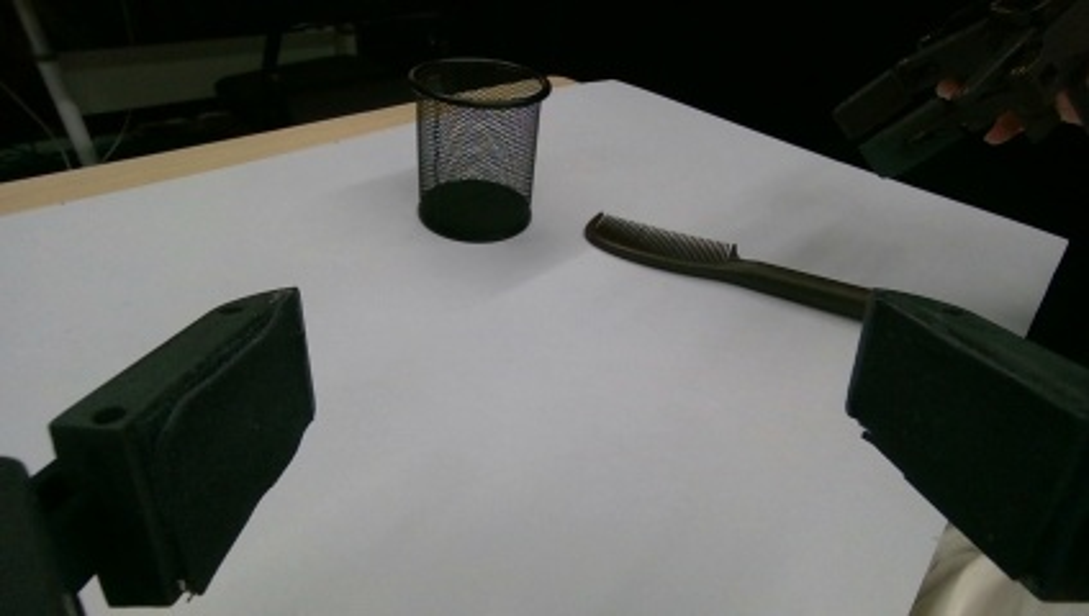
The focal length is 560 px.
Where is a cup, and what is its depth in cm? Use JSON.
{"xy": [466, 114], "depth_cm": 32.8}
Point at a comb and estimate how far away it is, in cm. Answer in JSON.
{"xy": [689, 255], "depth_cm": 38.8}
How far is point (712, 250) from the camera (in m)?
0.396
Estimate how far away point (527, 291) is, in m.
0.350
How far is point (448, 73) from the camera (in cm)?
37.9
